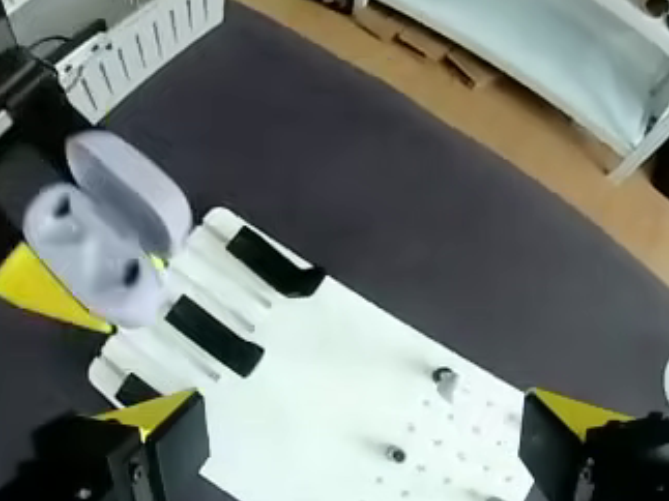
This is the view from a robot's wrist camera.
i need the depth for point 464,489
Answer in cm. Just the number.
24.7

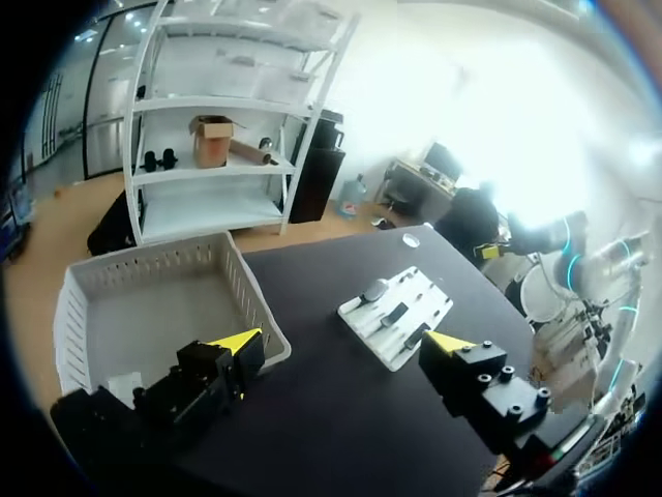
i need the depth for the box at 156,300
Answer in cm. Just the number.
26.1

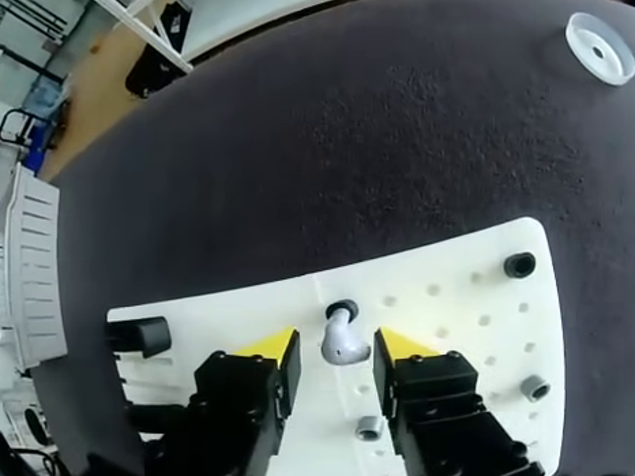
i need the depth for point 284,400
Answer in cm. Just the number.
8.5

